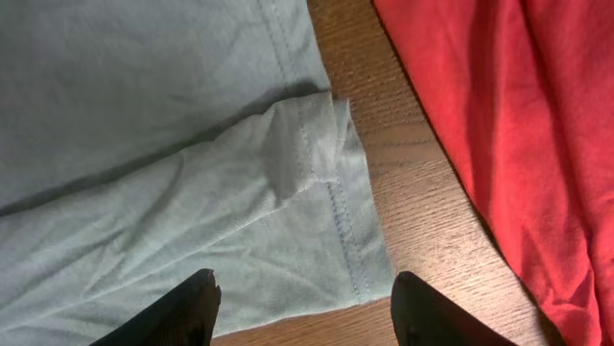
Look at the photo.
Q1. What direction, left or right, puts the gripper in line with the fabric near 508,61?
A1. Right.

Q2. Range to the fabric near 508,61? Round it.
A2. 0.14 metres.

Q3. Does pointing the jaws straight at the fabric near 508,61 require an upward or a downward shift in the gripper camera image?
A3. Up.

